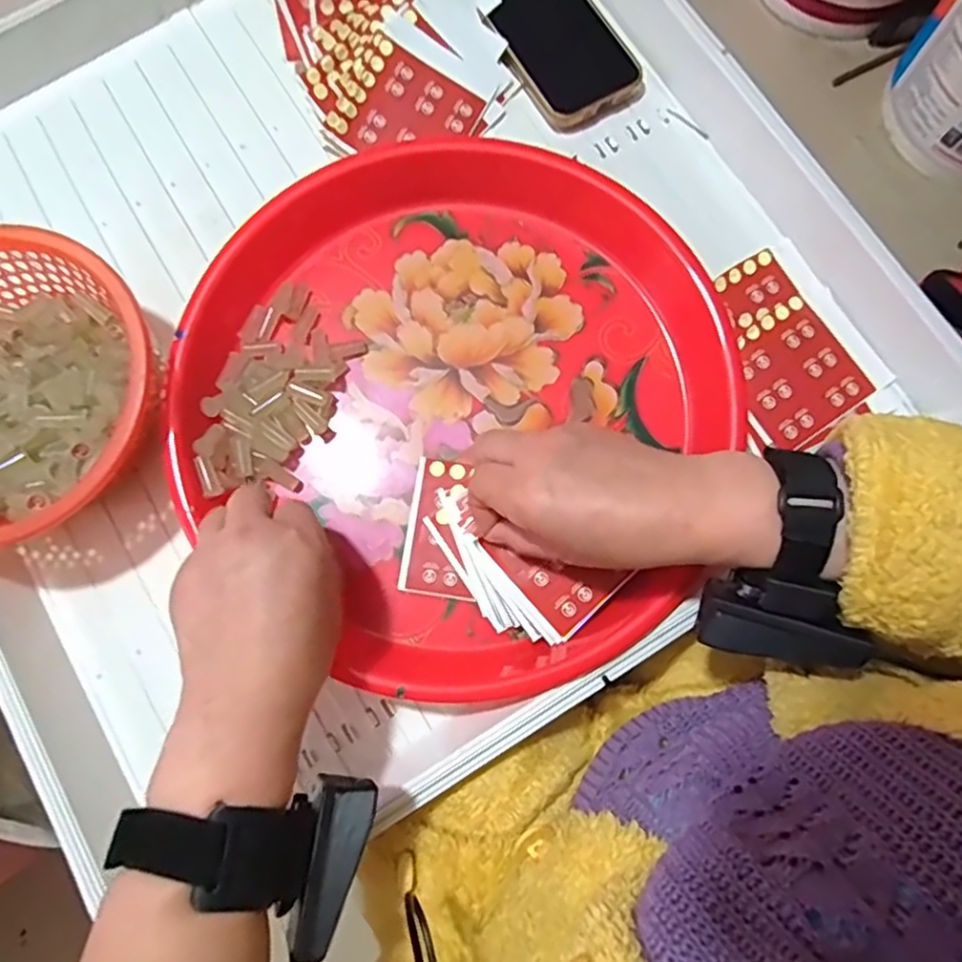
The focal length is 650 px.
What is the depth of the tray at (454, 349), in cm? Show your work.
Edge pixels: (163, 421), (744, 421)
Real size ≈ 35.4 cm
Apparent size = 744 − 163 = 581 px
Distance = focal length × real size / apparent size = 650 × 35.4 / 581 = 39.6 cm
